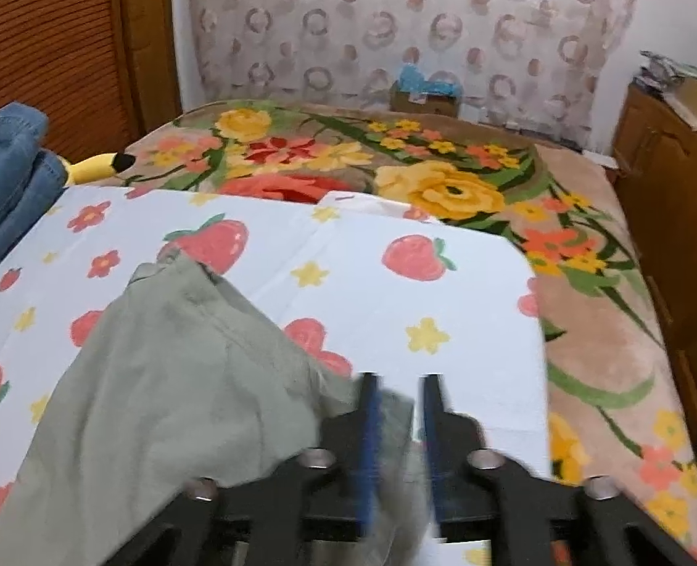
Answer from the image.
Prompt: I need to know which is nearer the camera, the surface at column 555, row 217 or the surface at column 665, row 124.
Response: surface at column 555, row 217

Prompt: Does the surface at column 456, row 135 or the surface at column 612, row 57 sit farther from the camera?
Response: surface at column 612, row 57

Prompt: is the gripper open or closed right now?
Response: open, with a gap between the fingers

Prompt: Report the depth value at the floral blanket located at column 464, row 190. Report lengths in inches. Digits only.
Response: 36.1

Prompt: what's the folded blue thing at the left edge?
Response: folded denim, probably jeans

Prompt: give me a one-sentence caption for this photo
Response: a robot gripper hovers over a grey-green cloth lying on a white surface with a strawberry print, with a floral blanket behind it.

